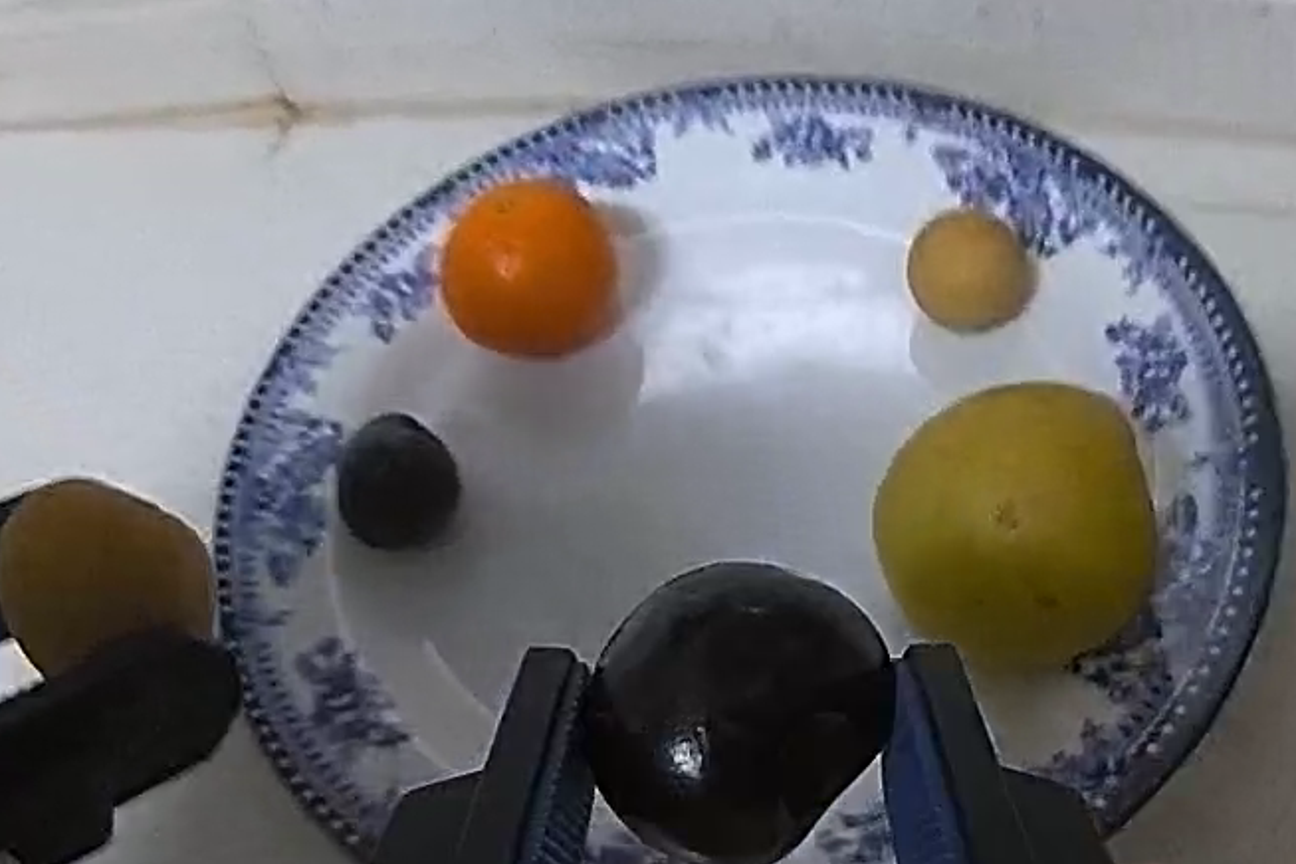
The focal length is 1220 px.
If the large fruit at x=1011, y=524 and the dark fruit at x=746, y=692 were both pushed rightward across the camera's view, which of the large fruit at x=1011, y=524 or the dark fruit at x=746, y=692 would be in the lead? Format: JSON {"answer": "the large fruit"}
A lid slides in horizontally and hides the large fruit at x=1011, y=524 only after hiding the dark fruit at x=746, y=692. From which side of the image does it enter: left or right? Format: JSON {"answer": "left"}
